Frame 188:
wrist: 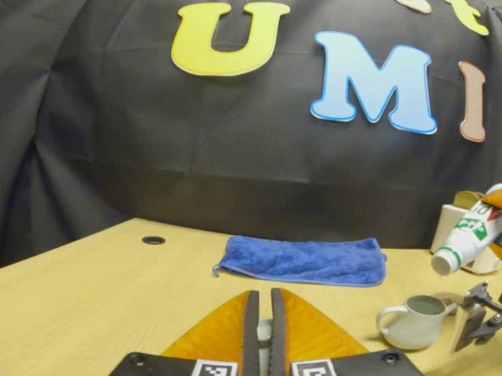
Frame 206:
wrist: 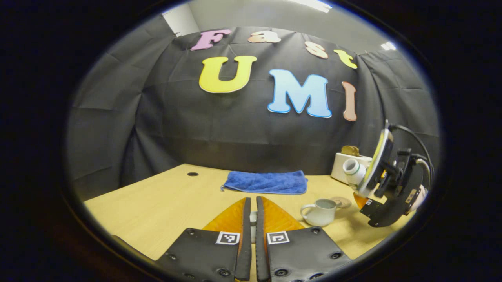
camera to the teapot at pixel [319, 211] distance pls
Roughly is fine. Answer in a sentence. It's about 23 cm away.
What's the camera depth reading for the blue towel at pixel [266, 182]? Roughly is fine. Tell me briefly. 52 cm from the camera.
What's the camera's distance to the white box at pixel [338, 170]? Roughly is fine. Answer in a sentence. The camera is 61 cm from the white box at pixel [338, 170].
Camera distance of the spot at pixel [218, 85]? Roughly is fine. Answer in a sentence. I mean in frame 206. The spot at pixel [218, 85] sits about 64 cm away.
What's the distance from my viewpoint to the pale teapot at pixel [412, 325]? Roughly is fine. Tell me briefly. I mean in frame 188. 22 cm, roughly.
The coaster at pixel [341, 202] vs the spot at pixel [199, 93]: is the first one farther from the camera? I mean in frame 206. no
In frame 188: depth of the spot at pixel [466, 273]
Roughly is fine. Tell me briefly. 46 cm from the camera.
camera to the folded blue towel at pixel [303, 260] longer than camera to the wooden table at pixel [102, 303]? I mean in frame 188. yes
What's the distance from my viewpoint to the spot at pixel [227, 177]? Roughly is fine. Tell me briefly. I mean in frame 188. Close to 70 cm.
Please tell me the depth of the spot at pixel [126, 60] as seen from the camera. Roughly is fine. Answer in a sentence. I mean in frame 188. The spot at pixel [126, 60] sits about 62 cm away.
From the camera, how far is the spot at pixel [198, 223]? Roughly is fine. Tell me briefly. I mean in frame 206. Around 23 cm.
